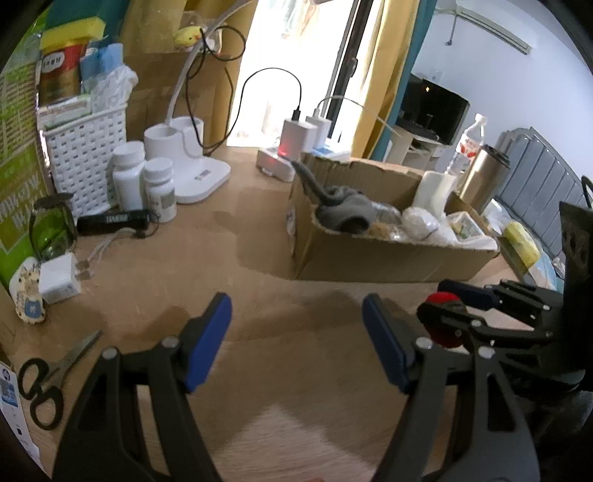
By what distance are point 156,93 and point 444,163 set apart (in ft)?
7.371

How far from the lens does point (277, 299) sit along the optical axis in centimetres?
18.0

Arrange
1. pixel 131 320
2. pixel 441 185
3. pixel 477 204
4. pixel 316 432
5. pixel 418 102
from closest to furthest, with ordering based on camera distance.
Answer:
1. pixel 316 432
2. pixel 131 320
3. pixel 441 185
4. pixel 477 204
5. pixel 418 102

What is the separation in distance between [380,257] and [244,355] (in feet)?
0.420

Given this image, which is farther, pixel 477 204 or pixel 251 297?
pixel 477 204

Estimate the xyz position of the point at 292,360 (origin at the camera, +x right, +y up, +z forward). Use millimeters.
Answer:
(-1, -85, 145)

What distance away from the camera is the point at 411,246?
0.164 meters

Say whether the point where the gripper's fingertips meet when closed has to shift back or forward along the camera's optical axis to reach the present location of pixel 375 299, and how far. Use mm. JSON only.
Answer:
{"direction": "back", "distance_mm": 25}

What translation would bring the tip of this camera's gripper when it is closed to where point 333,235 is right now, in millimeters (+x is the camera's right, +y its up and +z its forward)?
(26, 38, 18)

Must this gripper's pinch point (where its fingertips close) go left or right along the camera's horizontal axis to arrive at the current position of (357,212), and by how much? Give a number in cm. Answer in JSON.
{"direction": "right", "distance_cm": 4.1}

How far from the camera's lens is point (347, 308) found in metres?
0.187

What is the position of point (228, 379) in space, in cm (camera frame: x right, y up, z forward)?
(-4.3, -9.2, 12.4)

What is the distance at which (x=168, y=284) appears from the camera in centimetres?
16.3

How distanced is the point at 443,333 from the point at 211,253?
204 mm

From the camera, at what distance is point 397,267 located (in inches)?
7.54

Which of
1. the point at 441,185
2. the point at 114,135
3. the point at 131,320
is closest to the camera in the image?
the point at 131,320

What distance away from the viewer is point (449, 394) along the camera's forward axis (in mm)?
133

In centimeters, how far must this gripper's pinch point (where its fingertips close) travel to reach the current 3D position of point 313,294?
6.4

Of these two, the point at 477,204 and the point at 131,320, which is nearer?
the point at 131,320

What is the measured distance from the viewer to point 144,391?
98mm

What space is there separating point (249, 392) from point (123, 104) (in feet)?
0.901

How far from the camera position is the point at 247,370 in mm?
132

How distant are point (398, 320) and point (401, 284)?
0.151 meters

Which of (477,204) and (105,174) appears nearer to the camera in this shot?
(105,174)

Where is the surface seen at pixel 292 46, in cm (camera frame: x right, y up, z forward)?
(-1.2, 135.7, 116.1)

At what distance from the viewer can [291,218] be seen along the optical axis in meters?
0.212

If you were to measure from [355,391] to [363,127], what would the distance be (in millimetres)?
1024
